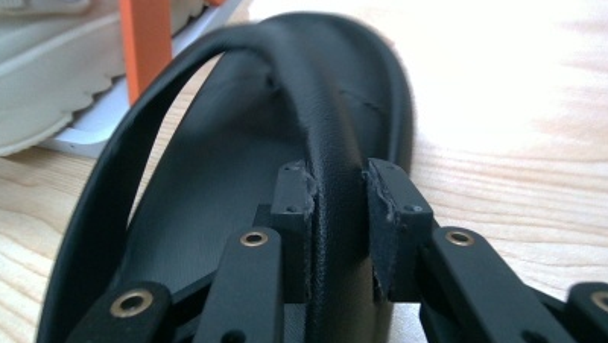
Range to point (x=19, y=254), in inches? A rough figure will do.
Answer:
around 6 in
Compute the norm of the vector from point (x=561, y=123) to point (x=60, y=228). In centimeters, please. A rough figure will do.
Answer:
around 25 cm
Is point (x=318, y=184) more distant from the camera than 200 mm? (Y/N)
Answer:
N
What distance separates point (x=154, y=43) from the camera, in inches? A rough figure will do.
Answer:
around 7 in
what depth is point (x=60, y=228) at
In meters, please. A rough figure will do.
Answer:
around 0.17 m
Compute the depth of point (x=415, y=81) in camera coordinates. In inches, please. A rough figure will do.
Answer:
around 7 in
